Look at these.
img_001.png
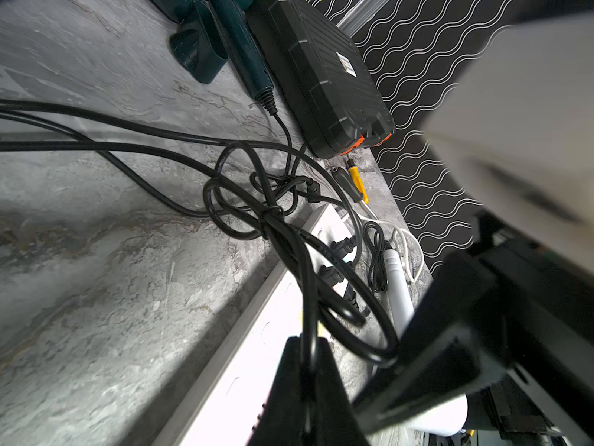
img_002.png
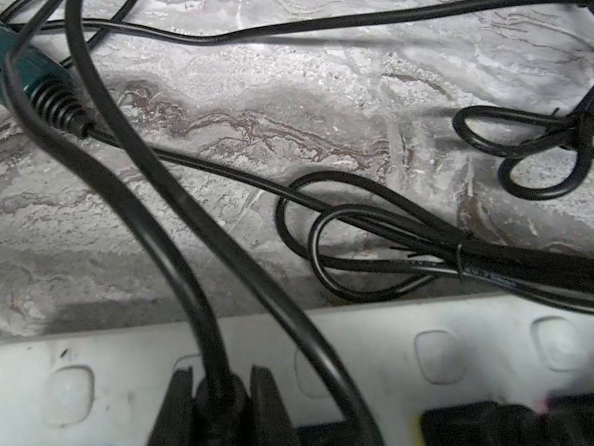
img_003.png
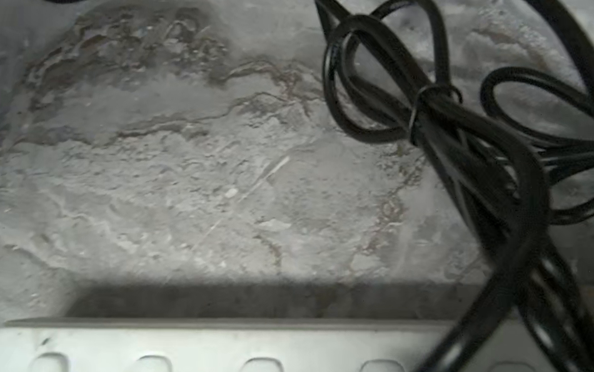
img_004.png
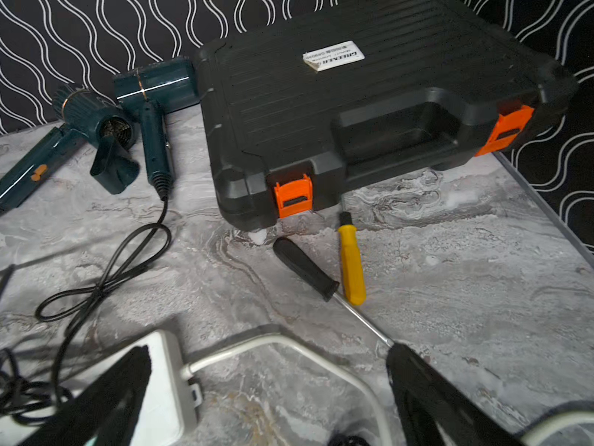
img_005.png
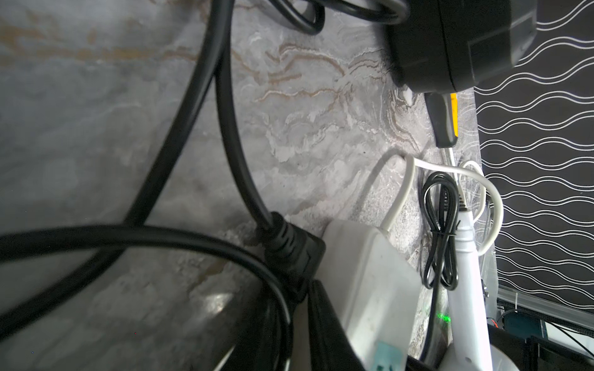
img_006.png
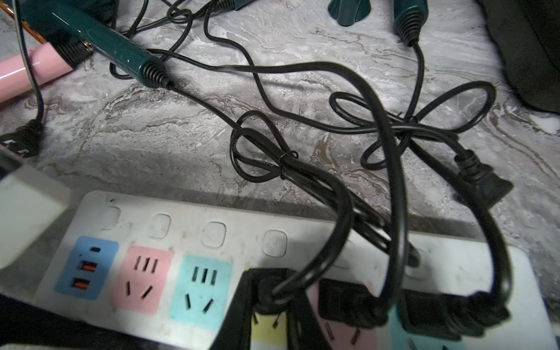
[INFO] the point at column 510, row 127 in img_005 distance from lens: 44 centimeters
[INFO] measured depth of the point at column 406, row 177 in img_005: 16 centimeters
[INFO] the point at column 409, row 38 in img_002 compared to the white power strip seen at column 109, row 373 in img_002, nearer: the white power strip seen at column 109, row 373 in img_002
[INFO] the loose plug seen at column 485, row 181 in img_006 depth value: 14 centimeters
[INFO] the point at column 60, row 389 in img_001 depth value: 13 centimeters
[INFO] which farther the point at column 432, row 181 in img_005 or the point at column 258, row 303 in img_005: the point at column 432, row 181 in img_005
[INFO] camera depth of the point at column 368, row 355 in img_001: 9 centimeters
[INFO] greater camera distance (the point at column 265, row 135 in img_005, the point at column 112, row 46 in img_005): the point at column 265, row 135 in img_005
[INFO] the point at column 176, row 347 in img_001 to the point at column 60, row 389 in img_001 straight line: 6 centimeters
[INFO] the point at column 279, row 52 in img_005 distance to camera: 8 centimeters
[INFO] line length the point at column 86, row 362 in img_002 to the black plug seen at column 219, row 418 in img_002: 7 centimeters
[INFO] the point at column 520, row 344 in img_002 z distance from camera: 16 centimeters
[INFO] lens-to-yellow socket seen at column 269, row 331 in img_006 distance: 10 centimeters
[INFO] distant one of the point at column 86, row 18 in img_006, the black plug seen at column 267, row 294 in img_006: the point at column 86, row 18 in img_006
